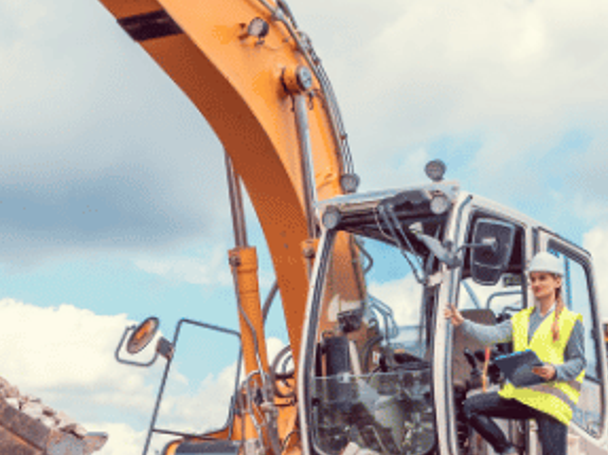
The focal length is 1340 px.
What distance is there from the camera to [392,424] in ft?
24.0

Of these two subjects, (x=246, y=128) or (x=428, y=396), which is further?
(x=246, y=128)

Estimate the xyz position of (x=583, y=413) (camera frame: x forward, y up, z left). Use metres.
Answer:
(8.23, -1.15, -1.73)

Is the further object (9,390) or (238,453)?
(238,453)

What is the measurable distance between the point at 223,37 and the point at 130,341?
195 centimetres

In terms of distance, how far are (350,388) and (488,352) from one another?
31.4 inches

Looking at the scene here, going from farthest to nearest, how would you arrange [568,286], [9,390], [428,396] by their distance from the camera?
1. [568,286]
2. [428,396]
3. [9,390]

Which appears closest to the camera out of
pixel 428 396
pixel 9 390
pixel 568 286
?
pixel 9 390

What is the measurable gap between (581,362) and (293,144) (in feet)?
8.23

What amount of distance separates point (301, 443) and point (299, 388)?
0.41 meters

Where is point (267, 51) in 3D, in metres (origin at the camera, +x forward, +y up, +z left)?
(8.60, 1.12, 0.23)

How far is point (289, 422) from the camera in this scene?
830 centimetres

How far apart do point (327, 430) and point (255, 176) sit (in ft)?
6.32

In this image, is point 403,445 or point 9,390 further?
point 403,445

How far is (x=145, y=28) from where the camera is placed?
8.01 meters

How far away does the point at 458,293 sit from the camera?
24.1ft

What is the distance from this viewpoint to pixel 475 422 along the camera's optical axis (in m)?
7.26

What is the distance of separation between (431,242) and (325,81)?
6.66 feet

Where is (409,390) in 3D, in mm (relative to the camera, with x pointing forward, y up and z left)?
(7269, -889, -577)

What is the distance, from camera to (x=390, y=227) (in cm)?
765

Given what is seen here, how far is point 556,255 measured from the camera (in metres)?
8.27

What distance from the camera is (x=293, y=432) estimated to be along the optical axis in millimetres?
8216

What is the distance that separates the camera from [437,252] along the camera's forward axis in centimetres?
728
